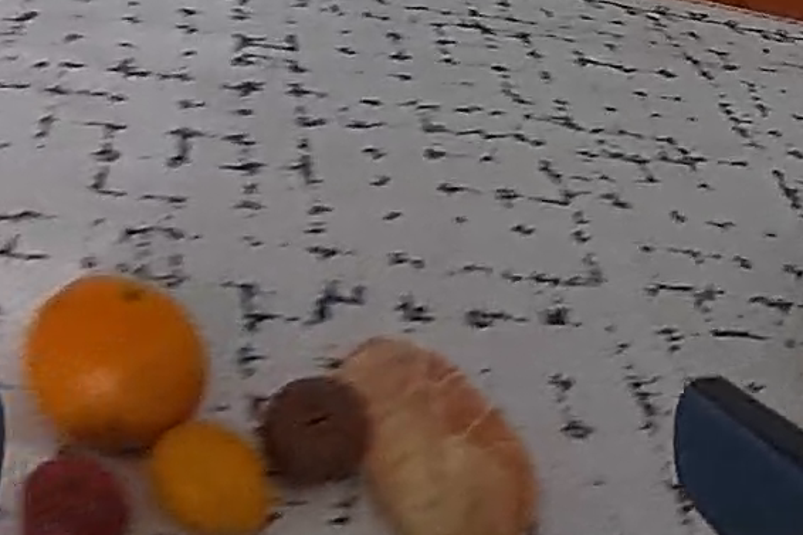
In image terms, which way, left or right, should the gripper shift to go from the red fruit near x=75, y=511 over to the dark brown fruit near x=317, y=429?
Right
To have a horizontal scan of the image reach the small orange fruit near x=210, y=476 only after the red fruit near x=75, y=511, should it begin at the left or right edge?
Left
